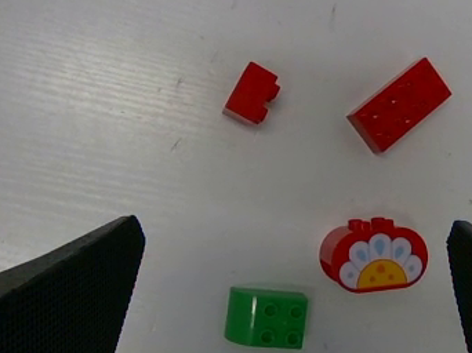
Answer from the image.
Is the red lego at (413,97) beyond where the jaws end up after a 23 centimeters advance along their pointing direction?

No

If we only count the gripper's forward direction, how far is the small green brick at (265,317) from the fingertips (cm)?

5.5 centimeters

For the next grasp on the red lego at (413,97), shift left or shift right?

Right

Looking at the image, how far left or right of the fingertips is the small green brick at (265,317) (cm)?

2.4 centimeters to the left

